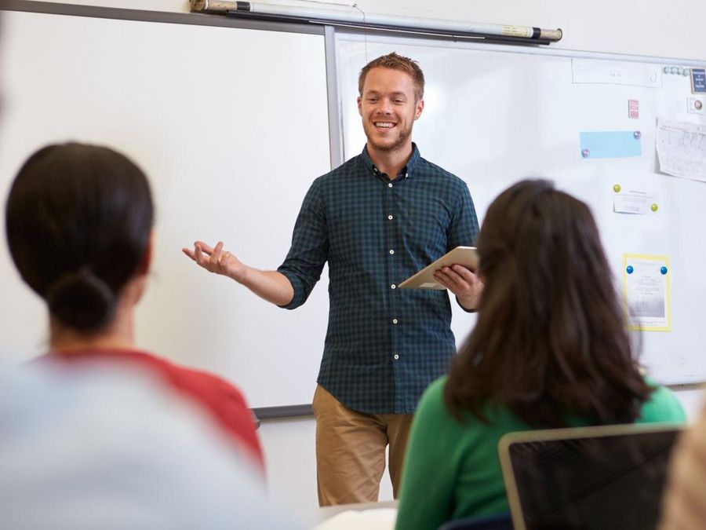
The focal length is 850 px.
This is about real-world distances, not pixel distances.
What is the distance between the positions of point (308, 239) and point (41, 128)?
0.98 meters

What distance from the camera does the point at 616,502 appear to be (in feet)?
2.90

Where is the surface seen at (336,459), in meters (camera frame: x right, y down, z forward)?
(-0.05, 0.56, 2.46)

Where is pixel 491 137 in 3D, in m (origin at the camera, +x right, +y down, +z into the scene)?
(0.57, -0.53, 3.49)

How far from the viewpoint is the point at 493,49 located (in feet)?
11.5

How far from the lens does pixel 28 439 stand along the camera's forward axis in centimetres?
49

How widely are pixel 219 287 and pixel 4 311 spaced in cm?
70

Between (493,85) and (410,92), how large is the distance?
901 mm

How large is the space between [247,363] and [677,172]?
2.12m

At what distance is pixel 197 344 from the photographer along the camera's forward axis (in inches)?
115

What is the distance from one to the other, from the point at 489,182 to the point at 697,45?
1.27 m

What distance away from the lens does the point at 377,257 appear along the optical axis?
2574mm

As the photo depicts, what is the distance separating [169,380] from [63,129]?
2.25 m

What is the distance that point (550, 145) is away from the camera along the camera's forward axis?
3.61 meters

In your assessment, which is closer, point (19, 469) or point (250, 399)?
point (19, 469)

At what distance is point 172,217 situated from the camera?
9.68 ft

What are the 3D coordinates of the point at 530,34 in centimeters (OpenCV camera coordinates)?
(73, -95, 352)

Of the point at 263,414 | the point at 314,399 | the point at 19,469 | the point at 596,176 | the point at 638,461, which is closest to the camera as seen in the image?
the point at 19,469

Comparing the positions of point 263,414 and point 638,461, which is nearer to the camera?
point 638,461

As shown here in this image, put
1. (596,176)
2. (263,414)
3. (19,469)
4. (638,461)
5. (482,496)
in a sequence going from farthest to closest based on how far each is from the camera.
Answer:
(596,176) > (263,414) > (482,496) > (638,461) > (19,469)

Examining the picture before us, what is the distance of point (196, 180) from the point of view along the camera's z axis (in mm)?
2986

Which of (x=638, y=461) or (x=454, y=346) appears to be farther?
(x=454, y=346)

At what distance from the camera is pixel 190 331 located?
2.92 metres
